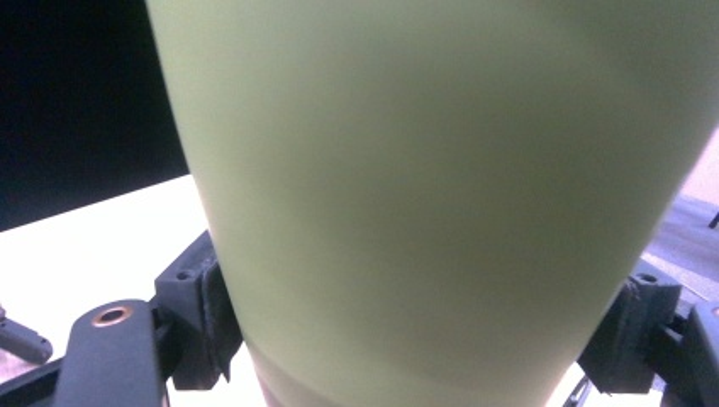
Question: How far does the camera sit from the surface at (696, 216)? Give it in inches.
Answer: About 68.0 in from the camera.

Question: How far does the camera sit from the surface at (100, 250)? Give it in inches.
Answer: About 15.3 in from the camera.

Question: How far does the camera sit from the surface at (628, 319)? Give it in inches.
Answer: About 2.6 in from the camera.

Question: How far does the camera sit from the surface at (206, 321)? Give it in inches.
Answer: About 2.8 in from the camera.

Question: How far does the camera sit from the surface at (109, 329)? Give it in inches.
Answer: About 2.3 in from the camera.

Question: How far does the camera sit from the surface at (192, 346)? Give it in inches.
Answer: About 2.8 in from the camera.

